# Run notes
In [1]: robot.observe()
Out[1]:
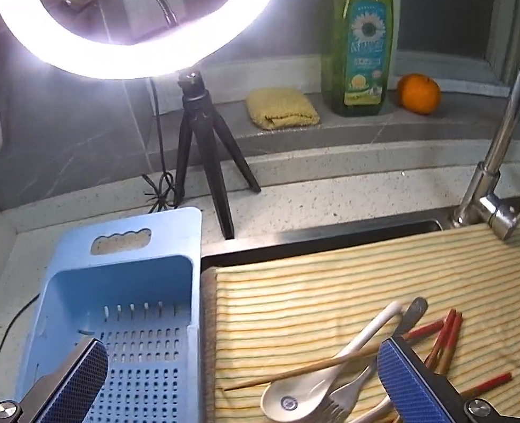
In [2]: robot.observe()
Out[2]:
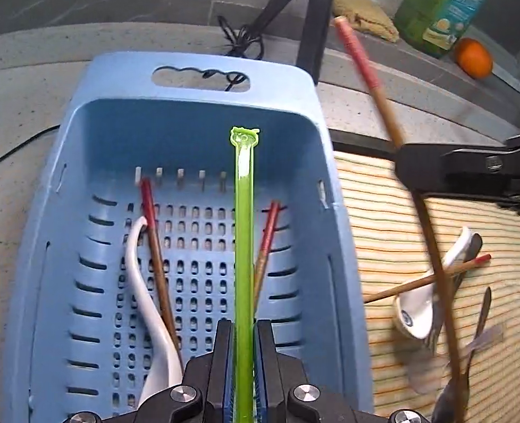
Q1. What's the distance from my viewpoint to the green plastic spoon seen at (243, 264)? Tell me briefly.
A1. That's 12.7 cm.

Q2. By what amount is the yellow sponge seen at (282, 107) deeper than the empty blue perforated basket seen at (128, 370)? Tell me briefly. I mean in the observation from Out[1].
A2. Roughly 14.9 cm.

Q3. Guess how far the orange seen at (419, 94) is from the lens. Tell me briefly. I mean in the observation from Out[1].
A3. Roughly 44.6 cm from the viewpoint.

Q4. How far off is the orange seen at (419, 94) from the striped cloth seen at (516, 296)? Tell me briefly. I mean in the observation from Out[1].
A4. Roughly 32.4 cm.

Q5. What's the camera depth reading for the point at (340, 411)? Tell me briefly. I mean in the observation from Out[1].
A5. It's roughly 23.3 cm from the lens.

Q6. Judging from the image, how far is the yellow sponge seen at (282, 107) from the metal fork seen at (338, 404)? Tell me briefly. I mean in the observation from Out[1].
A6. They're about 37.0 cm apart.

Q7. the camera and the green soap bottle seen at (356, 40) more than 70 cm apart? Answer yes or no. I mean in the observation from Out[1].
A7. no

